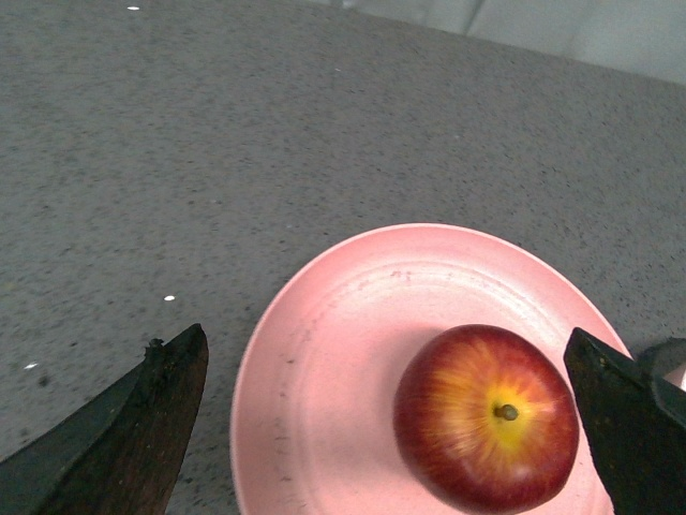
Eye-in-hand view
**Question:** Give me the range from the camera to the spot at pixel 398,233. Give it in inches.
**Answer:** 10.1

**Question:** In this photo, does the spot at pixel 489,45 lie less than 10 inches from the point the shot was taken from? Yes or no?
**Answer:** No

**Question:** how much further back is the spot at pixel 420,104 compared to the spot at pixel 541,263
Give it in inches.
**Answer:** 3.9

**Question:** For this image, determine the depth of the spot at pixel 303,255. Give it in inches.
**Answer:** 10.7

**Question:** Looking at this photo, what's the depth of the spot at pixel 339,313, in inches?
**Answer:** 9.7

**Question:** For the log: distance between the spot at pixel 261,201 and the spot at pixel 420,104, in inches?
**Answer:** 6.6

**Question:** What's the length of the vector from the spot at pixel 398,233 to the spot at pixel 541,263, in inches?
**Answer:** 3.6

**Question:** What's the z-distance of the spot at pixel 261,201 from the camera, in inches?
**Answer:** 11.4

